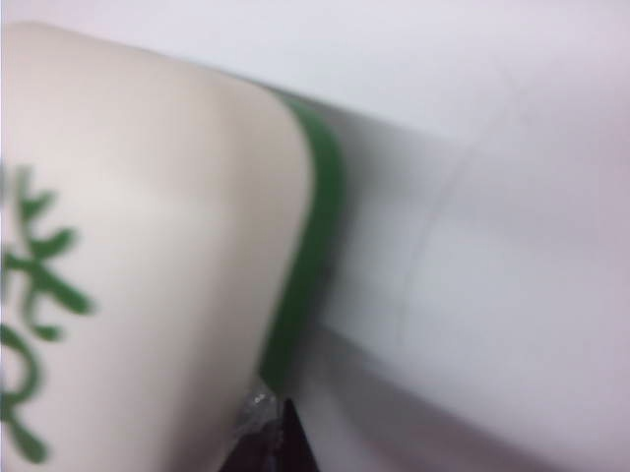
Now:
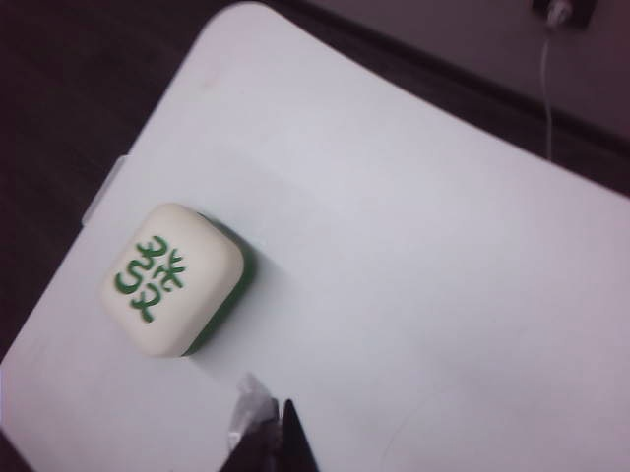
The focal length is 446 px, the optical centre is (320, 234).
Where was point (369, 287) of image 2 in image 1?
out of view
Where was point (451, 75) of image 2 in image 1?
out of view
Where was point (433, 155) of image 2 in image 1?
out of view
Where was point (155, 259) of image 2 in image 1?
out of view
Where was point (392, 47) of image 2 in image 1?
out of view
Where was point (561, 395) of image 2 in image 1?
out of view
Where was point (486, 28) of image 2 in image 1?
out of view
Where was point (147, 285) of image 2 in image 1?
out of view
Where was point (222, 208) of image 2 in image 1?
out of view
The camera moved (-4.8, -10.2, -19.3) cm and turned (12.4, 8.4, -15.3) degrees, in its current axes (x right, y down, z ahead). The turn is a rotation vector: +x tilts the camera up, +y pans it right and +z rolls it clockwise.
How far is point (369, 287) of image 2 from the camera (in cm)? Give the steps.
Same point in image 1: out of view, so can't triangulate
Depth by eye ≈ 33.7 cm
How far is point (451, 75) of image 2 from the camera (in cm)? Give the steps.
Same point in image 1: out of view, so can't triangulate
Depth by eye ≈ 105.9 cm
